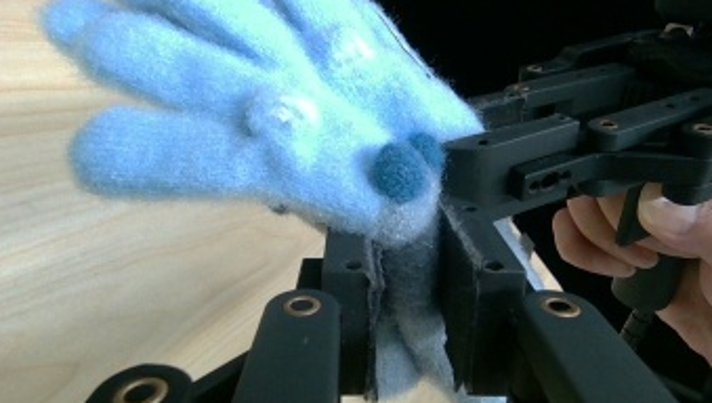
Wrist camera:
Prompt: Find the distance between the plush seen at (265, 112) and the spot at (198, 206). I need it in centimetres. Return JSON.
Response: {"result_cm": 19.9}

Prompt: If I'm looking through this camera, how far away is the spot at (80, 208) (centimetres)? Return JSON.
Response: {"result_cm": 21.8}

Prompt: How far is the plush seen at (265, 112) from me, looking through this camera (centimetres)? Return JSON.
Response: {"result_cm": 7.9}

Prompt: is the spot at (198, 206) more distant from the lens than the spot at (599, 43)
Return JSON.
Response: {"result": true}

